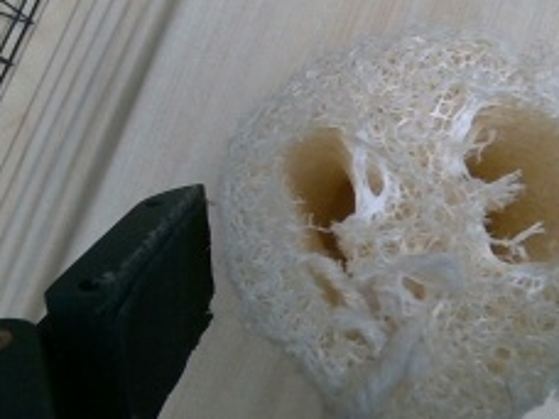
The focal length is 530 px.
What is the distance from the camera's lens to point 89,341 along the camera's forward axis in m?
0.069

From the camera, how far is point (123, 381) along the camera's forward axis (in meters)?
0.071

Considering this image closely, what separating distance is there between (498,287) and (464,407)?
1.6 centimetres

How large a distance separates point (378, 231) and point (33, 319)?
121 millimetres

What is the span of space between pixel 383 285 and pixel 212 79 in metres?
0.107

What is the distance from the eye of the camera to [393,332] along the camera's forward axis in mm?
69

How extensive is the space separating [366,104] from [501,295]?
34 mm

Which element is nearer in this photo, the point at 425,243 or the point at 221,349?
the point at 425,243

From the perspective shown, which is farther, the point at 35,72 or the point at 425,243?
the point at 35,72

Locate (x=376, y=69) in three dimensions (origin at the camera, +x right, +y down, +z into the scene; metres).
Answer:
(0.015, -0.022, 0.080)

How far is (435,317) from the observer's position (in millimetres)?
69

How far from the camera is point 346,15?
0.158m

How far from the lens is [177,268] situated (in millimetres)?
87

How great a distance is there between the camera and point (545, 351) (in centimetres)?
6.6

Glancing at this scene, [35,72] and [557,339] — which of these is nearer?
[557,339]

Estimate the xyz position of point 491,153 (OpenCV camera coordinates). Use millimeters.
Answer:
(33, -9, 78)

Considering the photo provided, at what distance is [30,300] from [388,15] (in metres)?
0.132

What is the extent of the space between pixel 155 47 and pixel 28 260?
7.1 centimetres

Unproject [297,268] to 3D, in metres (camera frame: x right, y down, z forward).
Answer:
(0.003, 0.008, 0.071)

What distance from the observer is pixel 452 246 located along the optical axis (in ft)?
0.235

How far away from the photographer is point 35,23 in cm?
16.8
